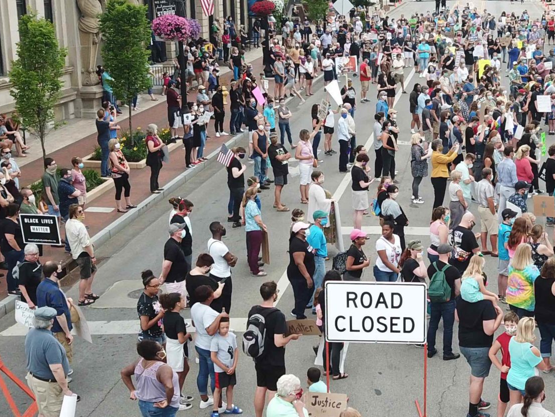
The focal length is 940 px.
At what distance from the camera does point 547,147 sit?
2466cm

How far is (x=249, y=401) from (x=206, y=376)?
679 millimetres

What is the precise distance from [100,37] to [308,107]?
800 centimetres

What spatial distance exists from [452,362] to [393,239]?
6.28 feet

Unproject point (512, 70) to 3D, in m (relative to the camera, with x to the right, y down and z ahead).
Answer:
(9.62, -5.65, 37.74)

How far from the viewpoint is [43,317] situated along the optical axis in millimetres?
9727

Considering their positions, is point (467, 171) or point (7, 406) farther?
point (467, 171)

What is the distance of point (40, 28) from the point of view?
861 inches

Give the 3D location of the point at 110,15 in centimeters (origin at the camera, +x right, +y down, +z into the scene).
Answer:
(-448, -525, 2666)

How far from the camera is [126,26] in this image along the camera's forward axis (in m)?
26.7

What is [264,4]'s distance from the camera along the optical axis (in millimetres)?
48502

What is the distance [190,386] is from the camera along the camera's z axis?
1208 centimetres

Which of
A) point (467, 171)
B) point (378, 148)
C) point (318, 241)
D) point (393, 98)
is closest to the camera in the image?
point (318, 241)

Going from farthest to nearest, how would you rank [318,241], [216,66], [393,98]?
[216,66] > [393,98] > [318,241]

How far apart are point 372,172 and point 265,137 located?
3.43 meters

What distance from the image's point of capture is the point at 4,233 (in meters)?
15.4

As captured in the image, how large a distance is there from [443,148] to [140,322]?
944 cm

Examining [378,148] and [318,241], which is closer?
[318,241]

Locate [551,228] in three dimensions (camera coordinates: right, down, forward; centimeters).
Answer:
(543, 38, 1810)

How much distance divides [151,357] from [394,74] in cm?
2858

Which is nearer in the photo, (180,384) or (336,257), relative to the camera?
(180,384)

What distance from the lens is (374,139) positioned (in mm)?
27924

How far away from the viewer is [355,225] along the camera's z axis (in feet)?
59.2
